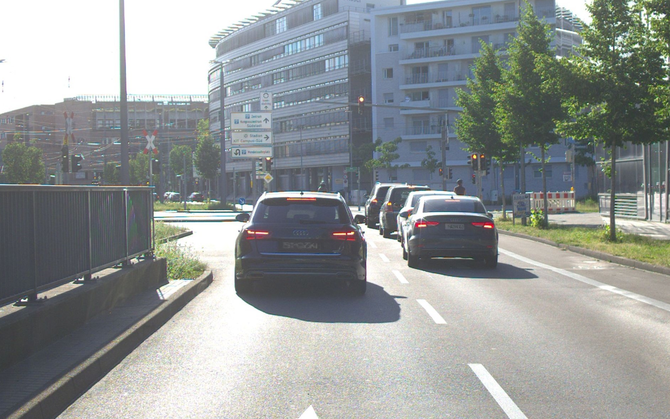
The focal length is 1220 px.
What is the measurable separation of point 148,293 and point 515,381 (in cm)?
671

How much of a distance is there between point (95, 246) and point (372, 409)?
5174 millimetres

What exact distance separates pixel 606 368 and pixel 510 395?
1780mm

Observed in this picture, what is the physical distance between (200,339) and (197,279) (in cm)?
588

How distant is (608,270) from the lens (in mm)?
23795

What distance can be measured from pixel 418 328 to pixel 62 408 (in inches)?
233

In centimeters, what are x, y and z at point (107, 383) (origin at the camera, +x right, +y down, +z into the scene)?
(-175, 133, 941)

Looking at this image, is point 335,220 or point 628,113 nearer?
point 335,220

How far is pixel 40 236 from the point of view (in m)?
10.5

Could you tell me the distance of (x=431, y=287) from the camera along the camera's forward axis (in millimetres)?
19157

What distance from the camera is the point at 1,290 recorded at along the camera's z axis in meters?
9.27

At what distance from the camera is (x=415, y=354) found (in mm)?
11286

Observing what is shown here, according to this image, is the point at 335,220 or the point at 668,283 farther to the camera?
the point at 668,283

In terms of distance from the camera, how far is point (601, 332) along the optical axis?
13.2 meters

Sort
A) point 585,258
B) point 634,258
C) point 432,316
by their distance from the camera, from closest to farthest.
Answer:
point 432,316
point 634,258
point 585,258

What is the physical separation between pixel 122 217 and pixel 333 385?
5.67 m

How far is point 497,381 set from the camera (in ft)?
32.5

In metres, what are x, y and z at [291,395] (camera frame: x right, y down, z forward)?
(-0.32, 1.37, 9.03)

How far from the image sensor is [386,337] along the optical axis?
495 inches

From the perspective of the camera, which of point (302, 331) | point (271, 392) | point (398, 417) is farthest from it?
point (302, 331)

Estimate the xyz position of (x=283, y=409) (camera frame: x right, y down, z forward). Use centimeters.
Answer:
(-36, 139, 852)

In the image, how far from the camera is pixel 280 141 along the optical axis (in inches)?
2279

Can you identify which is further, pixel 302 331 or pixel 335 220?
pixel 335 220
